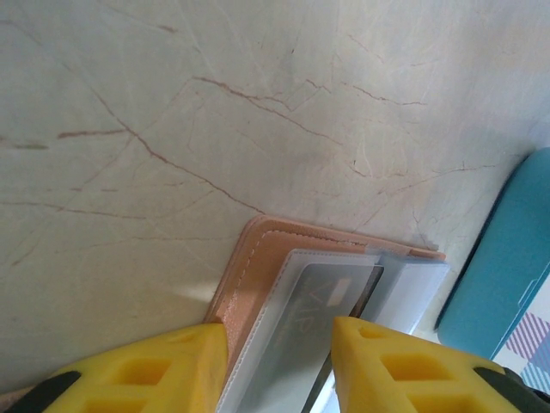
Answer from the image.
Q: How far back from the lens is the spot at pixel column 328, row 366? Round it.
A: 0.14 m.
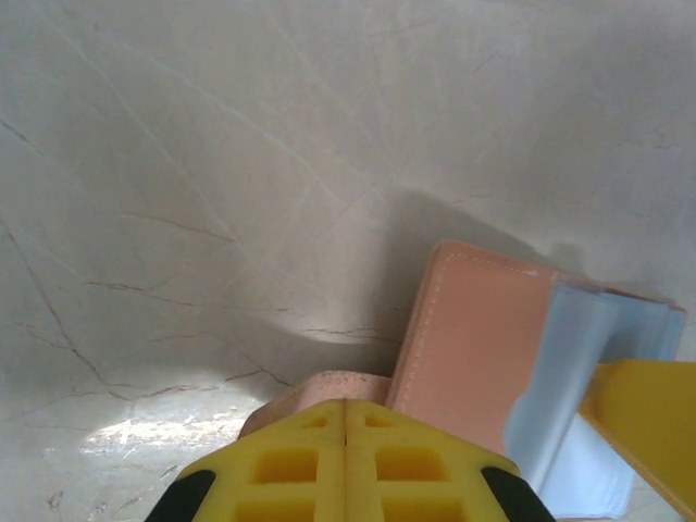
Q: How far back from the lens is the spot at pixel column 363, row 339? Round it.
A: 0.13 m.
